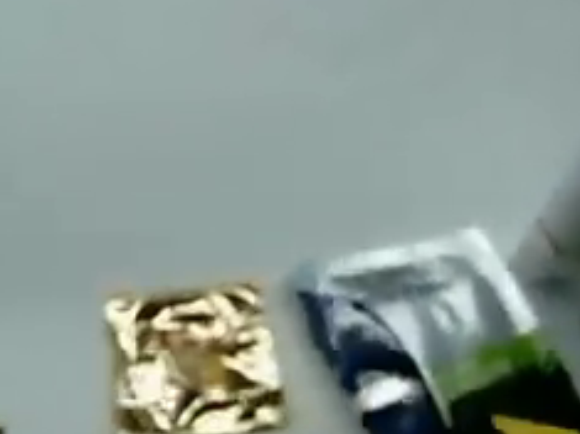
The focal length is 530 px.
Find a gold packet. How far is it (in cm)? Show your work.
Position in the image: (191, 361)
Edges: (114, 372), (274, 356)
Apparent size = √((274 − 114)² + (372 − 356)²) = 161 px
True size ≈ 6.2 cm
Depth = focal length × true size / apparent size = 530 × 6.2 / 161 = 20.4 cm
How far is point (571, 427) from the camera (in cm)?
18.1
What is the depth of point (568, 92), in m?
0.400
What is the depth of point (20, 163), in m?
0.251
